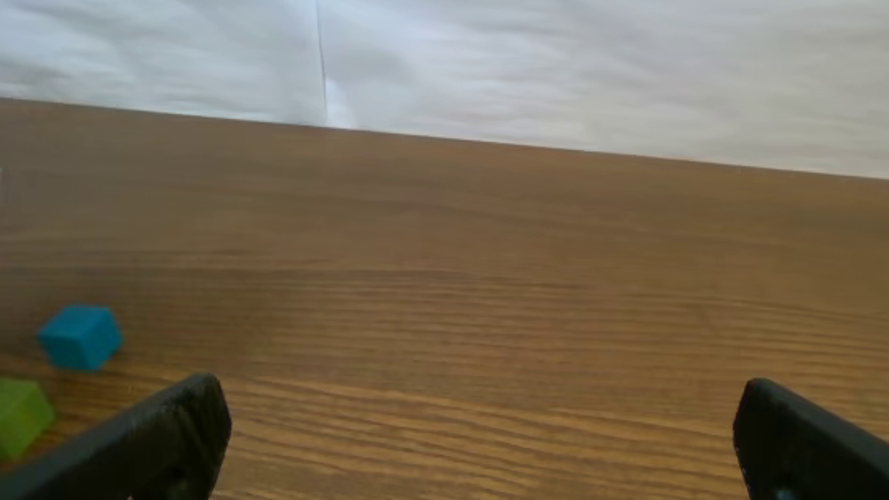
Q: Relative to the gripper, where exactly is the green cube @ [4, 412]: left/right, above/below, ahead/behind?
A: 0.230 m left / 0.119 m down / 0.108 m forward
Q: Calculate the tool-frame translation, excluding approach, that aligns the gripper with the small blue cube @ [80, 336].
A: 0.228 m left / 0.115 m down
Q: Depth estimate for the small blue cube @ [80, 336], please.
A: 0.300 m
